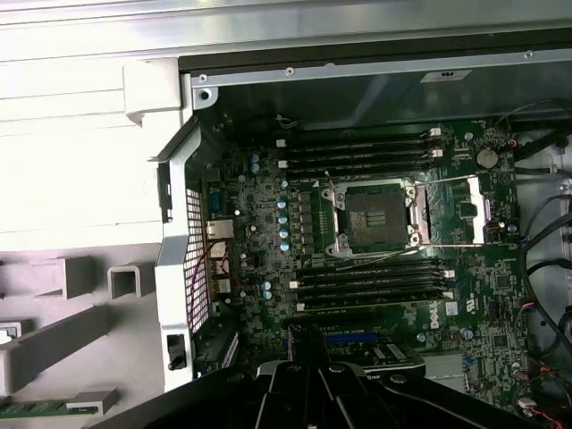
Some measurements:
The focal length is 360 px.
Query: I want to know how far the green board seen at (268,242) is from the camera.
Result: 0.35 metres
Query: how far away is the spot at (524,71) from the camera in this shot
Result: 0.22 metres
Query: How much farther into the scene does the spot at (120,262) lie than the spot at (232,88)?
Result: 0.16 metres
Query: please estimate depth for the spot at (211,121)
Result: 0.24 metres
Query: What is the depth value of the spot at (233,142)?
Result: 0.35 metres
Query: What distance separates the spot at (91,262) from the camera?
Result: 0.37 metres
Query: i need the depth for the spot at (522,398)
Result: 0.35 metres
Query: Distance, the spot at (120,262) to the green board seen at (268,242)?
Result: 0.16 metres
